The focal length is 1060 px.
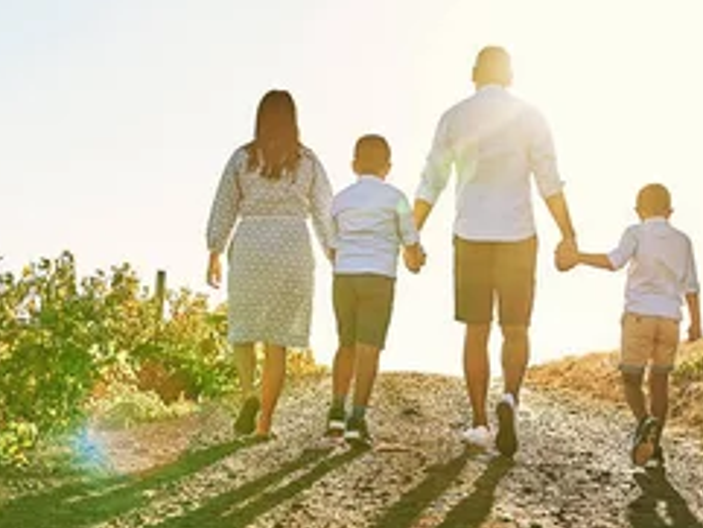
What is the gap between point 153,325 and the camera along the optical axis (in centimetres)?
1391

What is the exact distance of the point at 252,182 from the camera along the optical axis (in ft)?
25.6

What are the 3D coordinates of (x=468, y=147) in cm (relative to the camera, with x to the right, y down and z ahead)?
(79, -80, 723)

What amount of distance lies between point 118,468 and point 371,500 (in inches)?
75.3

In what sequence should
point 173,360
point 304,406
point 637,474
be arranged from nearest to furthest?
point 637,474
point 304,406
point 173,360

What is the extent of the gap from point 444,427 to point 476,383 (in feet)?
5.13

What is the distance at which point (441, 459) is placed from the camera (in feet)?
21.0

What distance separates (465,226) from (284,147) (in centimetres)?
152

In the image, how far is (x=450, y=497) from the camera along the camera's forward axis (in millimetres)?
5044

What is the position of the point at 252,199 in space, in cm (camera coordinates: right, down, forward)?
(-73, -47, 780)

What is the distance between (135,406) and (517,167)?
4795mm

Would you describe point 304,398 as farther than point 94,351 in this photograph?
Yes

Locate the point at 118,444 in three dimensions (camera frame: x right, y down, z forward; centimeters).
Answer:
(-167, 129, 763)

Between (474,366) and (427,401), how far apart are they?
13.2ft

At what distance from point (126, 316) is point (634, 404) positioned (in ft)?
24.8

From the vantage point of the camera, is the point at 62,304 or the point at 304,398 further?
the point at 304,398

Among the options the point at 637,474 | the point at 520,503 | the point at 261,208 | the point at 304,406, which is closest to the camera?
the point at 520,503

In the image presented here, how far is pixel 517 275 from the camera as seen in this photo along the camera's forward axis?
6879 mm

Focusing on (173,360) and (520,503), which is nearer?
(520,503)

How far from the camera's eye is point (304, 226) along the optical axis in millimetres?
7792

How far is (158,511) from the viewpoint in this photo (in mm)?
4624

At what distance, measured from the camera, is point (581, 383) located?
13853mm

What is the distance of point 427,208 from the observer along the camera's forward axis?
739 cm
